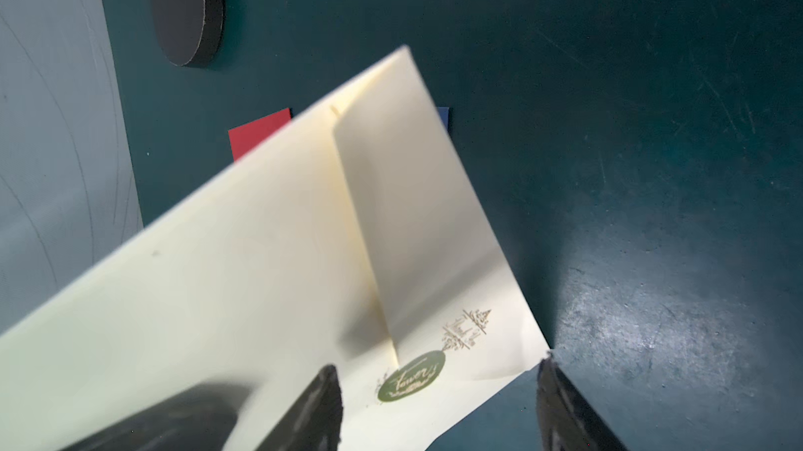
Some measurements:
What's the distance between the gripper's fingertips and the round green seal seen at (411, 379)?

about 4.9 cm

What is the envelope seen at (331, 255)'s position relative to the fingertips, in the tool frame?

left 2.5 cm; up 4.0 cm; forward 0.4 cm

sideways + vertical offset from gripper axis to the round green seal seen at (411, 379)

left 0.9 cm; down 3.8 cm

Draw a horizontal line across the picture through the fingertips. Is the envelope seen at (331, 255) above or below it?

above

